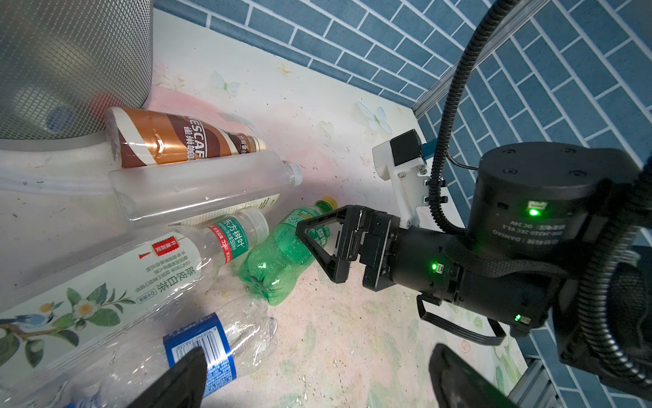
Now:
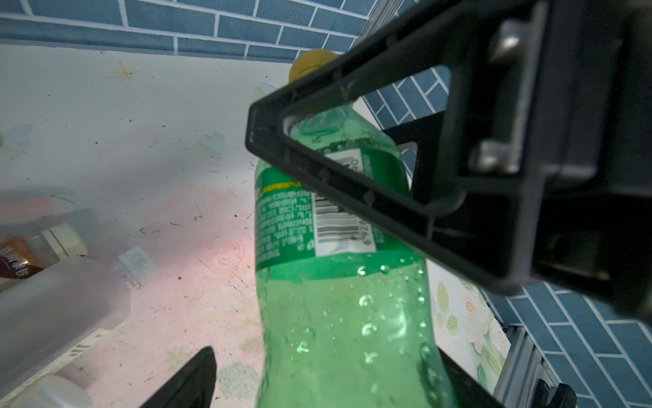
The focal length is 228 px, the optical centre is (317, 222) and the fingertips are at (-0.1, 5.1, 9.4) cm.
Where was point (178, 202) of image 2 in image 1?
[305, 155]
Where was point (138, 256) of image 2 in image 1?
[298, 167]
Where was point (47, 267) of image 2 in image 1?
[252, 154]
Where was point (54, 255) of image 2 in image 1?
[255, 149]
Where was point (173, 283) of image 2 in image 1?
[298, 200]
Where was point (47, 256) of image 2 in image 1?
[253, 148]
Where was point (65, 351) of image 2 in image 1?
[263, 197]
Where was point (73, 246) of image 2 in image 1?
[264, 149]
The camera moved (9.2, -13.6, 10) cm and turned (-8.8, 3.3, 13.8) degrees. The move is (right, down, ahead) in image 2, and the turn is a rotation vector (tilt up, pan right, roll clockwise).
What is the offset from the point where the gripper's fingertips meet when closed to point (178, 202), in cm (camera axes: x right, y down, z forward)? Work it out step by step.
In image 1: (305, 155)
Lens distortion: small
Corrected for the turn = (305, 155) rotated by (8.8, -3.3, -13.8) degrees = (270, 121)
Parallax in x = 270 - 178 = 92 px
Pixels from centre = 270 - 317 = -47 px
Depth = (focal length · move right - pixels from centre · move ahead) / parallax = (228 · 9.2 - (-47) · 10) / 92 = (2097.6 - (-470)) / 92 = 2567.6 / 92 = 27.9 cm
Right of the camera ≈ -16.9 cm
Down from the camera ≈ -2.3 cm
Offset = (right, down, depth) - fingertips = (-16.9, -2.3, 27.9) - (-0.1, 5.1, 9.4) = (-16.8, -7.4, 18.5) cm
Would the fingertips close on that exact spot? no
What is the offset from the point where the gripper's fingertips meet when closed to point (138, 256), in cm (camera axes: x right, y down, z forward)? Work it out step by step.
In image 1: (298, 167)
Lens distortion: small
Corrected for the turn = (298, 167) rotated by (8.8, -3.3, -13.8) degrees = (266, 136)
Parallax in x = 266 - 138 = 128 px
Pixels from centre = 266 - 317 = -51 px
Depth = (focal length · move right - pixels from centre · move ahead) / parallax = (228 · 9.2 - (-51) · 10) / 128 = (2097.6 - (-510)) / 128 = 2607.6 / 128 = 20.4 cm
Right of the camera ≈ -16.0 cm
Down from the camera ≈ 2.8 cm
Offset = (right, down, depth) - fingertips = (-16.0, 2.8, 20.4) - (-0.1, 5.1, 9.4) = (-15.9, -2.3, 11.0) cm
Would the fingertips close on that exact spot? no
